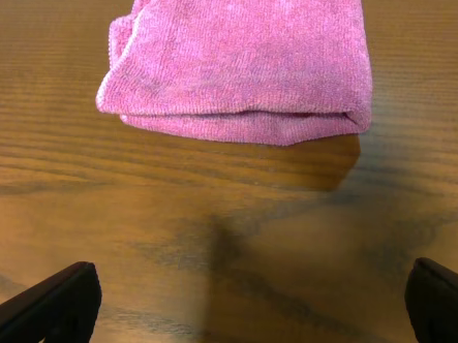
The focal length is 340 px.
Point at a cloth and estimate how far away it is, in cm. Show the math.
Location: (238, 52)
Endpoints: (110, 58), (368, 58)
Apparent size = 368 − 110 = 258 px
Physical size ≈ 15.1 cm
Distance = focal length × physical size ÷ apparent size = 340 × 15.1 ÷ 258 = 19.9 cm
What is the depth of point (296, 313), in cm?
16.1
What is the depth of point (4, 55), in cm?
26.1
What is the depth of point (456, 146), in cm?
18.8
